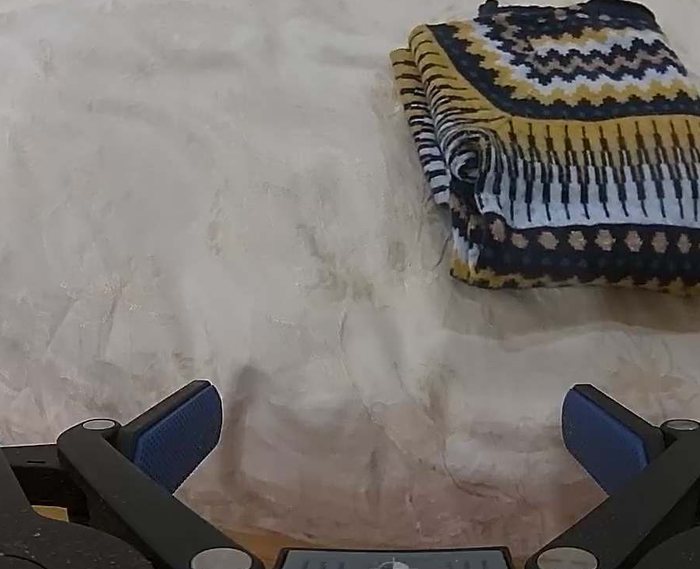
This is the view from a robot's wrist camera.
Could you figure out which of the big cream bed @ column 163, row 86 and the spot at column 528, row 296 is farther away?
the big cream bed @ column 163, row 86
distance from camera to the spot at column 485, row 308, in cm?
32.8cm
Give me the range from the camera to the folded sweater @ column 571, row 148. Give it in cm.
33.3cm
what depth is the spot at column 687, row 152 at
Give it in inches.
12.5in
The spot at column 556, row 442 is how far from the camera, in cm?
29.4cm
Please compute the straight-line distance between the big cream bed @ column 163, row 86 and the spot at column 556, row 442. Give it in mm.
378mm
